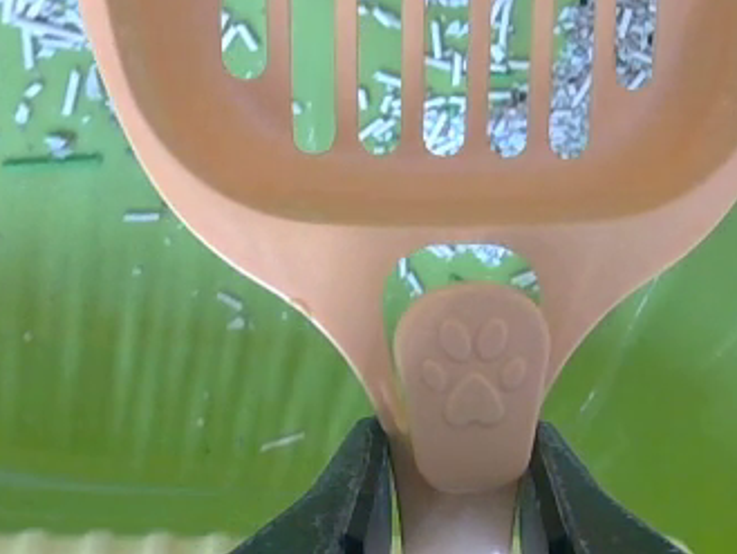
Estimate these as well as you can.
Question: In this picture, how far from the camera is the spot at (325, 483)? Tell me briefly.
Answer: Roughly 11.5 cm from the viewpoint.

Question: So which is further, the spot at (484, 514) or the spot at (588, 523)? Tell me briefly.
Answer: The spot at (484, 514).

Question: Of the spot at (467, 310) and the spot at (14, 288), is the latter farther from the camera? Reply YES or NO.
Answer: YES

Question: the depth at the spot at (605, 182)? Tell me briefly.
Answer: Looks like 13.6 cm.

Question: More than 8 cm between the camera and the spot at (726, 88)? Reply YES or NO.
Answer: YES

